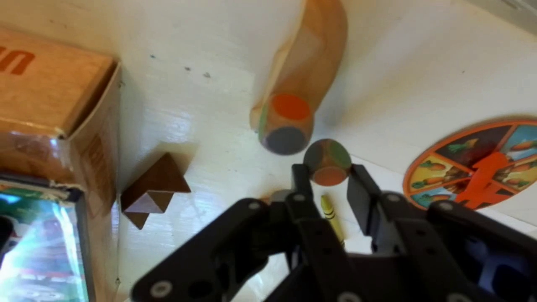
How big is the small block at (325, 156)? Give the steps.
Physical size ≈ 2.5 cm
Endpoints: (317, 141), (339, 184)
Size in pixels = √((339 − 317)² + (184 − 141)²) = 48 px
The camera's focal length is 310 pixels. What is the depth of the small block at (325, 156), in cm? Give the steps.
Depth = focal length × physical size / size in pixels = 310 × 2.5 / 48 = 16.1 cm
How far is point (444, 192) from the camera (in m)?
0.21
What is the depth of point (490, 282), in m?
0.10
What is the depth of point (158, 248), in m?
0.28
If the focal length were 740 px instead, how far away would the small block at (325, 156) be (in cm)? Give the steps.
Depth = focal length × physical size / size in pixels = 740 × 2.5 / 48 = 38.5 cm
